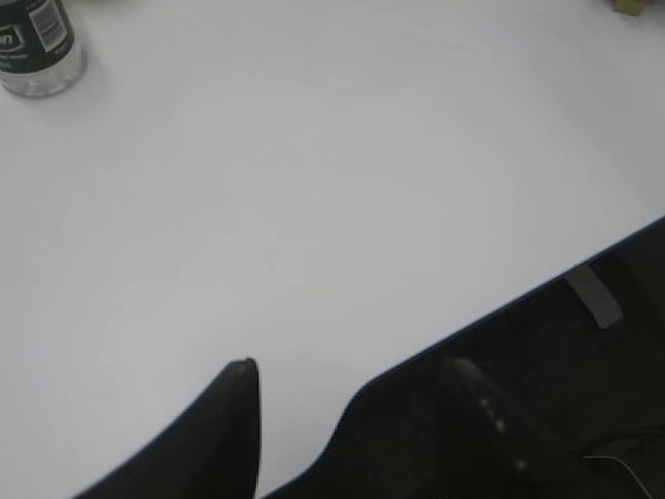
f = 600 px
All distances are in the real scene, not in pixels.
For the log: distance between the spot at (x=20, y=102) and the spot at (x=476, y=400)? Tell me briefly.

40 centimeters

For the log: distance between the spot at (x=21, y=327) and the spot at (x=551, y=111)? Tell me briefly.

38 centimeters

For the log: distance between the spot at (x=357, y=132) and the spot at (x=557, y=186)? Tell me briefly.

14 centimeters

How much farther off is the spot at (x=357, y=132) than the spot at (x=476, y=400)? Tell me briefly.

Around 31 centimeters deeper.

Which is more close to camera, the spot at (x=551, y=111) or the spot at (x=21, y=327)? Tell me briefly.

Looks like the spot at (x=21, y=327).

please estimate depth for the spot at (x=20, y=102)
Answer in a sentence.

It's about 40 centimeters away.

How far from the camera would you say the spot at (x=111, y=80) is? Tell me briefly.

Roughly 42 centimeters from the viewpoint.

